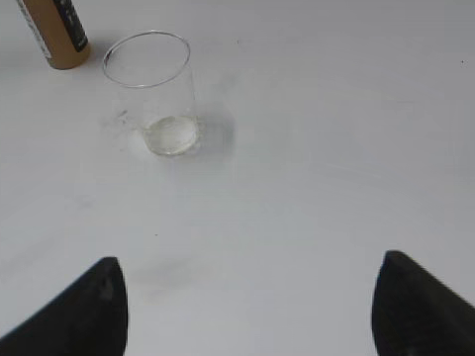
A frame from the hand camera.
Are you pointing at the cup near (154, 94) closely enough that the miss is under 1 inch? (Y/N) N.
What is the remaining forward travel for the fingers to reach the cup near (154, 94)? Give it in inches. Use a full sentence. Along where the gripper points, the separation between its tips and the cup near (154, 94) is 11.2 inches.
